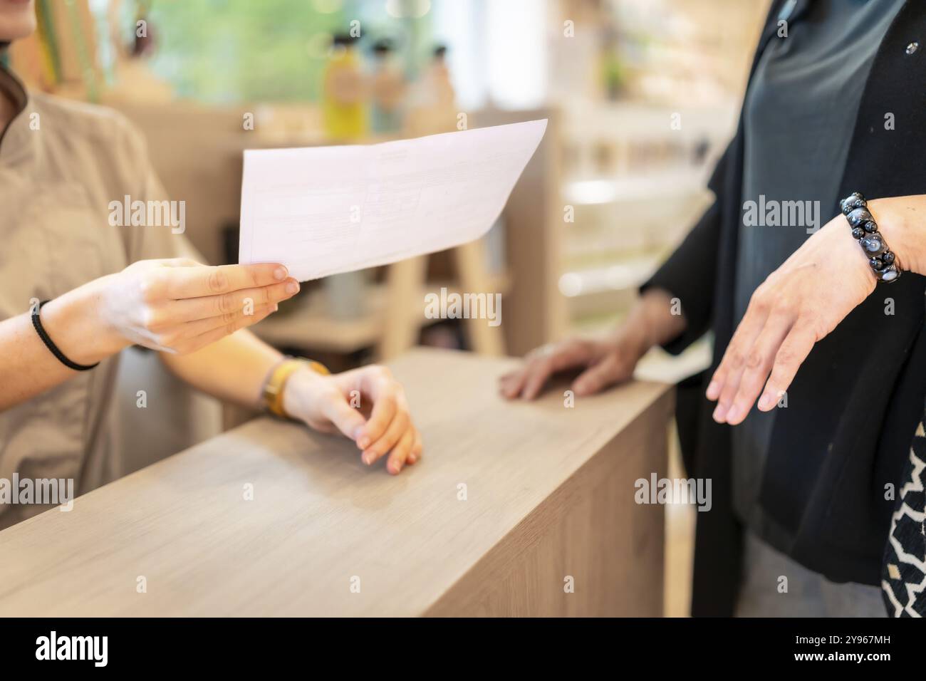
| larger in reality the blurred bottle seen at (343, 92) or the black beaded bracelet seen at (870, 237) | The blurred bottle. |
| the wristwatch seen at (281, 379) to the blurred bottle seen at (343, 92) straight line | 89 cm. |
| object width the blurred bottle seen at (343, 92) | 7 cm. |
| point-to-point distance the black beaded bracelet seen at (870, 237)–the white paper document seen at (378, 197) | 39 cm. |
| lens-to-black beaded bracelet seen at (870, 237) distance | 79 cm. |
